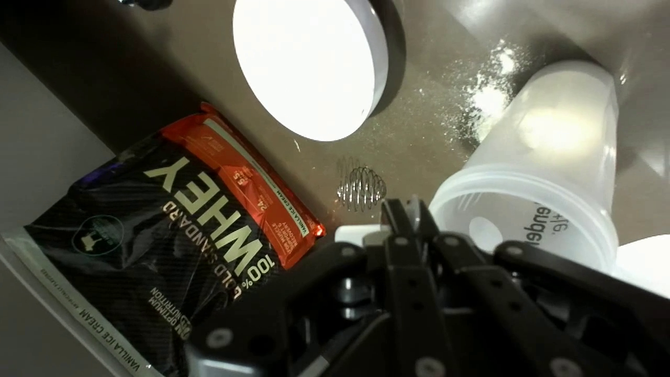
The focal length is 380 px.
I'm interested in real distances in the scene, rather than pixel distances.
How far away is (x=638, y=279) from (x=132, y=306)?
523 mm

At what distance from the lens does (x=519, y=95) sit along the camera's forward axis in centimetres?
28.9

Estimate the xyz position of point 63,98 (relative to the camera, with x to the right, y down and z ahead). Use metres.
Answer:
(-0.466, -0.154, 0.654)

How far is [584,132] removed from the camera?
0.212 m

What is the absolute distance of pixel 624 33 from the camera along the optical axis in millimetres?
268

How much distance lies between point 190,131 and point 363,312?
474mm

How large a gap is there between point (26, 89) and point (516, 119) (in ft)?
2.449

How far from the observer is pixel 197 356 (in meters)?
0.079

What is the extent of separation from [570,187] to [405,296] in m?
0.116

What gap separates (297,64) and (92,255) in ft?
1.054

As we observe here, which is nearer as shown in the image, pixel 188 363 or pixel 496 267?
pixel 188 363

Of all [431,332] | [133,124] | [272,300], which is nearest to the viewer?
[431,332]

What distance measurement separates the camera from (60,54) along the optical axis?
0.686 m

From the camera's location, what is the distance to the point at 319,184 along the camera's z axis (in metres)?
0.533

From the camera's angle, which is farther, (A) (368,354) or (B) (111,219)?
(B) (111,219)

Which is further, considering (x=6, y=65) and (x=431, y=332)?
(x=6, y=65)

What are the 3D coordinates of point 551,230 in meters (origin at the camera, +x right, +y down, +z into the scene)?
(0.136, 0.026, 0.244)

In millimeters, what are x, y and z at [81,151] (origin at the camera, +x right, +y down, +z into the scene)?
(-423, -63, 635)

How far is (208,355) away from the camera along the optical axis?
3.16 inches

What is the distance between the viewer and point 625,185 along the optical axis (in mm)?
322

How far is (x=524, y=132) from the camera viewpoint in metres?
0.214

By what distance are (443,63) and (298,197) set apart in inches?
11.62

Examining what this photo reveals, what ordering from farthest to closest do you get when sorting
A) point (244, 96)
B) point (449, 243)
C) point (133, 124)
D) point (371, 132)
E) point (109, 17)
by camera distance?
point (133, 124), point (109, 17), point (244, 96), point (371, 132), point (449, 243)
